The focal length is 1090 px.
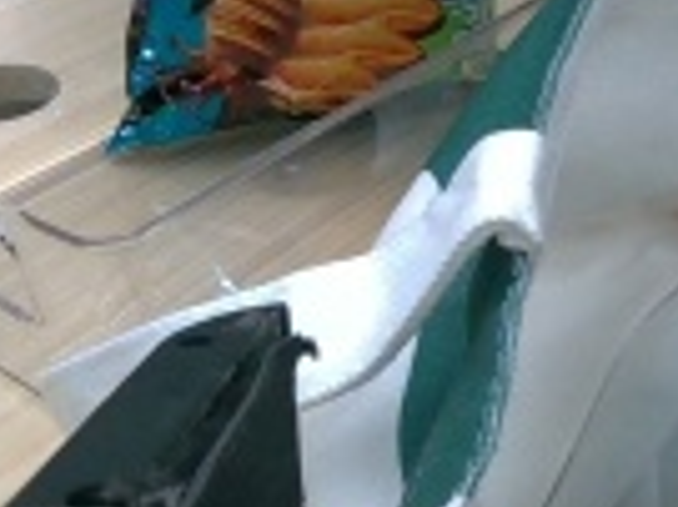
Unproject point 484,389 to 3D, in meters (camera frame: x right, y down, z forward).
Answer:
(0.021, 0.019, 0.153)

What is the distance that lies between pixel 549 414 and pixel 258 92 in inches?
6.62

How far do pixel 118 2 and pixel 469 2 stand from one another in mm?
199

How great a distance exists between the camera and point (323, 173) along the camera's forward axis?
319mm

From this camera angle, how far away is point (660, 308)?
0.320m

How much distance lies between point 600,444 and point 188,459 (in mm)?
226

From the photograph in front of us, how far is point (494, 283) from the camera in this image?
17.0 centimetres

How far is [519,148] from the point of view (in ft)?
0.558

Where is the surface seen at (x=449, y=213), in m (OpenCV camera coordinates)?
(0.018, -0.006, 0.170)

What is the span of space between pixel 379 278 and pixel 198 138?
0.779ft

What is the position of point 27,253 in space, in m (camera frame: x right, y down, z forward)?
(-0.071, 0.000, 0.275)

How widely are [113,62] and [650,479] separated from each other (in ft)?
1.030

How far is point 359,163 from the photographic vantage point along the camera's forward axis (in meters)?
0.335

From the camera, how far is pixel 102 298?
0.884 ft

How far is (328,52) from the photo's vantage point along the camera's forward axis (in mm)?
388

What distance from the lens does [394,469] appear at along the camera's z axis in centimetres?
19.1

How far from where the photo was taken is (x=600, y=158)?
292 mm
